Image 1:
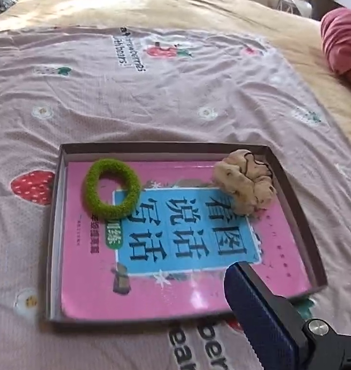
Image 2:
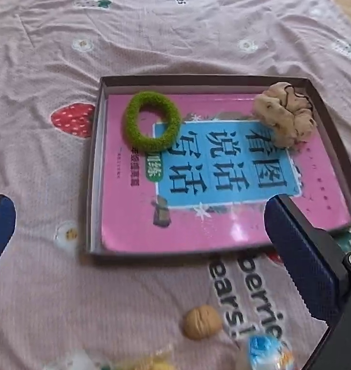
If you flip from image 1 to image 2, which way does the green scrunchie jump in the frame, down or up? up
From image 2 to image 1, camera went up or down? up
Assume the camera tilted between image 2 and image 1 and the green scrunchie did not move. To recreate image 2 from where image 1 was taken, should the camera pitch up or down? down
